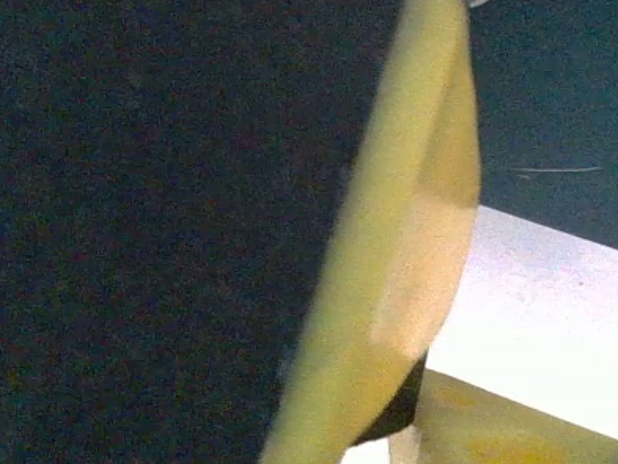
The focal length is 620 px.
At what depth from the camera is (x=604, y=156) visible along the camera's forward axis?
16.7 cm

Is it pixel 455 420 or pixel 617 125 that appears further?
pixel 617 125

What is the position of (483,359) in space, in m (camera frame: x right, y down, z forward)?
(0.047, 0.034, 0.169)

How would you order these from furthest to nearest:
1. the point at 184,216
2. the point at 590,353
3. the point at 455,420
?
the point at 590,353
the point at 455,420
the point at 184,216

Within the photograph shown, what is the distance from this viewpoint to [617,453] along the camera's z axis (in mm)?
69

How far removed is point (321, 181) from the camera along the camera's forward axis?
0.113ft

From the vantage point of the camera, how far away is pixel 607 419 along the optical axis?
16.6 cm

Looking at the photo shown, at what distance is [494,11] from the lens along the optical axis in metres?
0.17

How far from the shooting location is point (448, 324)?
170mm

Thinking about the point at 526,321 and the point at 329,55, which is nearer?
the point at 329,55

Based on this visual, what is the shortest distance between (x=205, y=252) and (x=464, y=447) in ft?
0.17

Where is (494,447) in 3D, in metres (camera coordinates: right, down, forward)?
(0.022, 0.025, 0.075)

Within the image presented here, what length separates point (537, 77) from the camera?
0.17 m

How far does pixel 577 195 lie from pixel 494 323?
1.62 inches

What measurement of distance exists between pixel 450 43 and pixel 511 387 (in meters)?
0.15

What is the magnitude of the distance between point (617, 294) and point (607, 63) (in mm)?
63

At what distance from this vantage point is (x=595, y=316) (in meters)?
0.17

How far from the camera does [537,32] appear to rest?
16.8cm

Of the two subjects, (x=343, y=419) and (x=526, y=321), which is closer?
(x=343, y=419)

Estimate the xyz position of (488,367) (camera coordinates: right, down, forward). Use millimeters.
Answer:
(48, 36, 169)

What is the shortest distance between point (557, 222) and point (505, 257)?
0.02 m

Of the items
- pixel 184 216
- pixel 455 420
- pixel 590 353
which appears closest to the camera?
pixel 184 216
